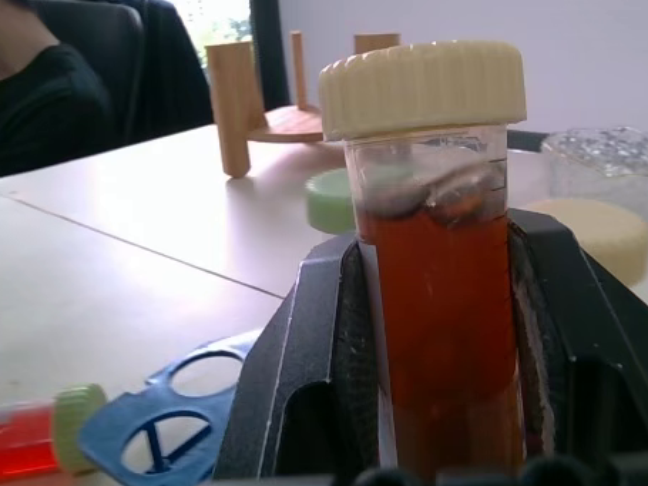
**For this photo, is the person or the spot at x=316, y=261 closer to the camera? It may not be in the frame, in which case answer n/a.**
the spot at x=316, y=261

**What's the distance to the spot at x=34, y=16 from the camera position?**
Its depth is about 38.9 inches.

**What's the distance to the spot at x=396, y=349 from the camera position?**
About 3.5 inches from the camera.

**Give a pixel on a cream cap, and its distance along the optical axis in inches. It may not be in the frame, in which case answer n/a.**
x=423, y=90, 3.0 inches

